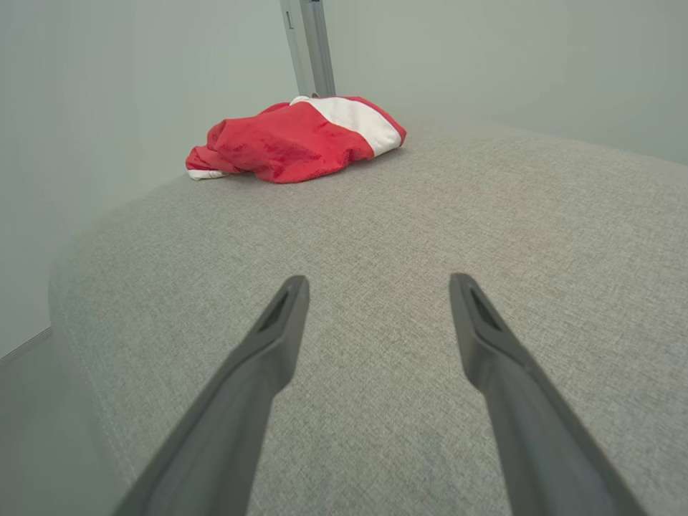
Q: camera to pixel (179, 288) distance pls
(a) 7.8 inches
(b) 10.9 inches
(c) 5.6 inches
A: b
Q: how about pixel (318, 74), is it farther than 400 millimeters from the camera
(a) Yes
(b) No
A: a
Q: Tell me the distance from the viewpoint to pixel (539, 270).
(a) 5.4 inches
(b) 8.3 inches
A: b
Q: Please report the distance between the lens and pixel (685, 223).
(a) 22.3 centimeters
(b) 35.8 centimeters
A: a
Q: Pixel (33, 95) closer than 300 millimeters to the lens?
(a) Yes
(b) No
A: b
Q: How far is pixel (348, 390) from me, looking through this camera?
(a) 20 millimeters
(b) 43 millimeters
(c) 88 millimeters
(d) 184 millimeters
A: d
